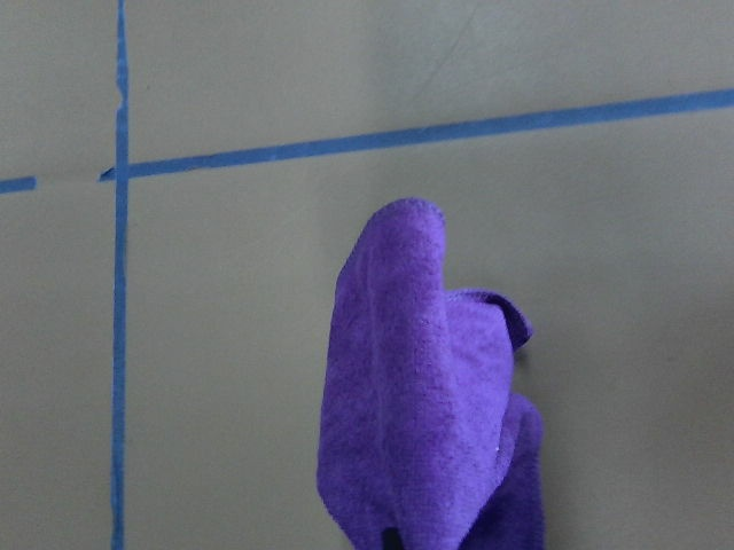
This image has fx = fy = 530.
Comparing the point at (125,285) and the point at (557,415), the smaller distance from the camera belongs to the point at (557,415).
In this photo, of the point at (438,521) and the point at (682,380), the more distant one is the point at (682,380).
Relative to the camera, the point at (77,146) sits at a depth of 383 mm.
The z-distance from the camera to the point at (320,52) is 347 mm.
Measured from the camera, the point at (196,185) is 359 mm away.
